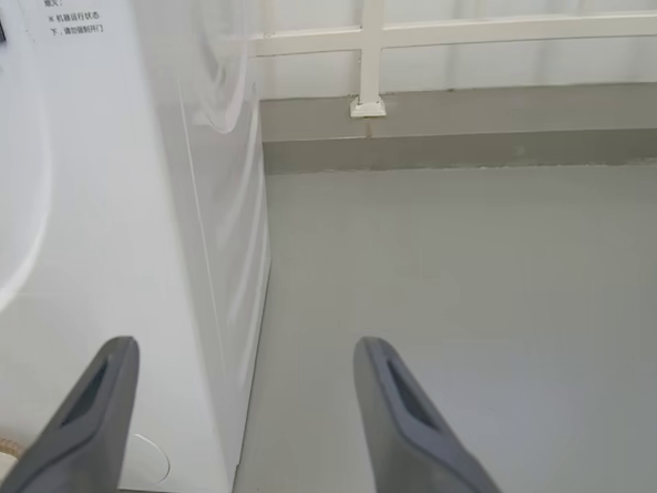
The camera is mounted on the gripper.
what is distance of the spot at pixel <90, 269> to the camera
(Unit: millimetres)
Depth: 343 mm.
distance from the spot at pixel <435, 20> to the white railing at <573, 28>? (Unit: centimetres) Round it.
My estimate is 24 cm.
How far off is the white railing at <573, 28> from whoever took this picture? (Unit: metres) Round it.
Estimated at 1.08 m.
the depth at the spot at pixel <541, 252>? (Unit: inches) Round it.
34 in, roughly.
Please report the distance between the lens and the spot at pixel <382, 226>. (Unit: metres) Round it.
Close to 0.94 m.
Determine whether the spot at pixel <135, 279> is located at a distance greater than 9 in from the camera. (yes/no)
Yes
